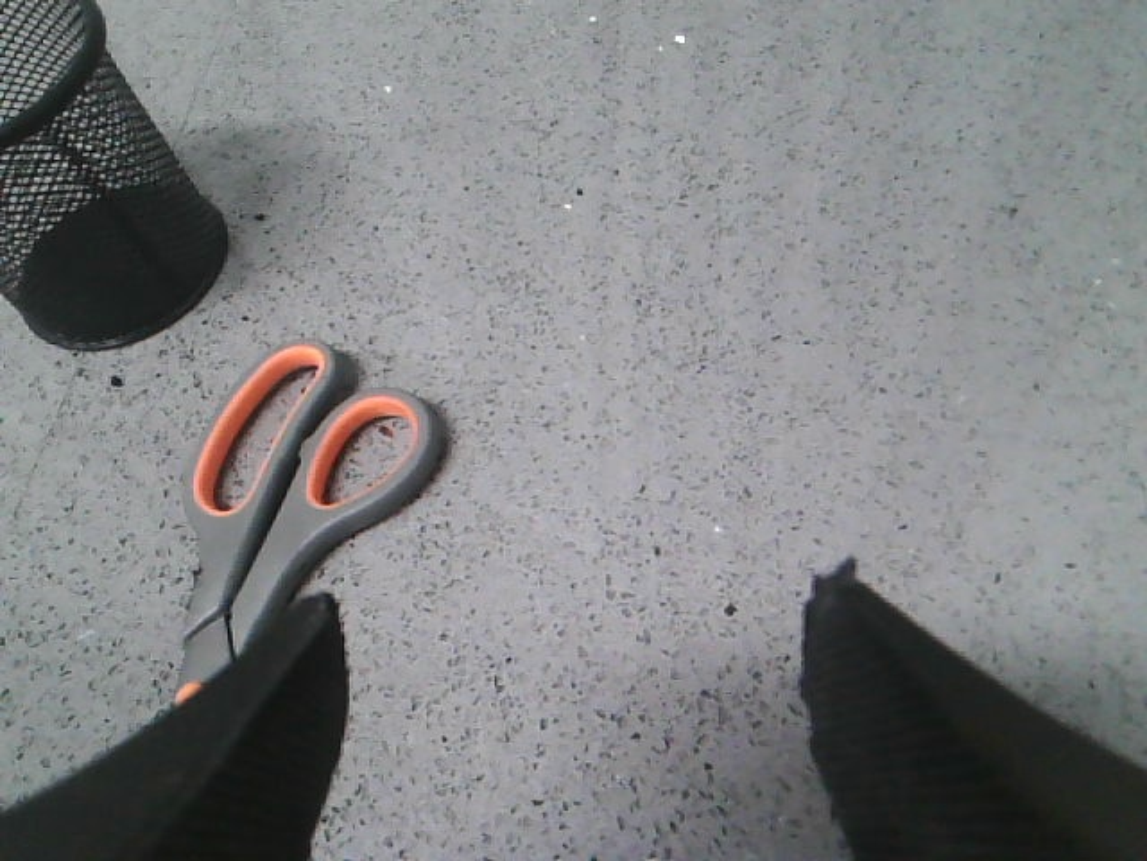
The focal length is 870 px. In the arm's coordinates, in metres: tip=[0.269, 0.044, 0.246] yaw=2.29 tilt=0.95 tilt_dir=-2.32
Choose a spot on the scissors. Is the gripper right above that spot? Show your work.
Scissors: at (287, 492)
Spot straight below the gripper: (667, 813)
Error right in the picture: about -0.111 m
Error up in the picture: about 0.097 m
Picture right, in the arm's axes = (cos(yaw), sin(yaw)) = (cos(2.29), sin(2.29)) = (-0.659, 0.752)
Picture up, in the arm's axes = (-sin(yaw), cos(yaw)) = (-0.752, -0.659)
Move = error right * picture right + error up * picture up = -0.111 * (-0.659, 0.752) + 0.097 * (-0.752, -0.659) = (0.000, -0.147) m
Goal = tip + move = (0.269, 0.044) + (0.000, -0.147) = (0.269, -0.103) m
Distance to move = sqrt(0.000^2 + (-0.147)^2) = 0.147 m
Lined up (within 0.02 m)? 0.147 >= 0.02, so no
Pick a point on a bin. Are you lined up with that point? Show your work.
Bin: at (83, 200)
Spot straight below the gripper: (667, 813)
Error right in the picture: about -0.164 m
Error up in the picture: about 0.178 m
Picture right, in the arm's axes = (cos(yaw), sin(yaw)) = (cos(2.29), sin(2.29)) = (-0.659, 0.752)
Picture up, in the arm's axes = (-sin(yaw), cos(yaw)) = (-0.752, -0.659)
Move = error right * picture right + error up * picture up = -0.164 * (-0.659, 0.752) + 0.178 * (-0.752, -0.659) = (-0.026, -0.241) m
Goal = tip + move = (0.269, 0.044) + (-0.026, -0.241) = (0.243, -0.197) m
Distance to move = sqrt((-0.026)^2 + (-0.241)^2) = 0.242 m
Lined up (within 0.02 m)? 0.242 >= 0.02, so no
